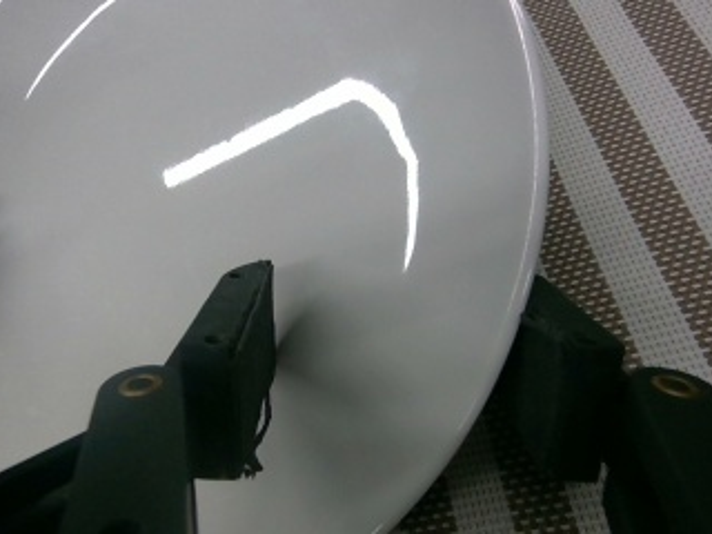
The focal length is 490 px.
How far into the scene is the plate seen at <201, 134>, counting from the camera? 13.3 centimetres.
depth of the surface at <461, 392> 7.6 centimetres.
The surface at <637, 443> from the plate seen at <201, 134>, distance? 12.1 centimetres.
Tell me how far into the scene the surface at <310, 292> sits, measured from the camera. 9.6 centimetres.
